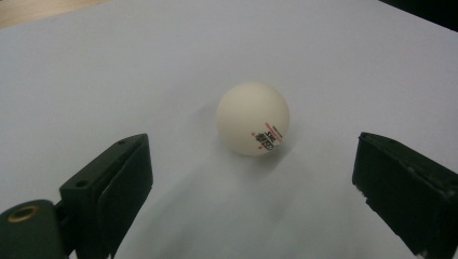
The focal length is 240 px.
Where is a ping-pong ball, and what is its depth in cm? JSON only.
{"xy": [253, 110], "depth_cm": 11.2}
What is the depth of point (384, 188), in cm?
6.9
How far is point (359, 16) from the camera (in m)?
0.251
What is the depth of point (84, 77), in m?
0.166
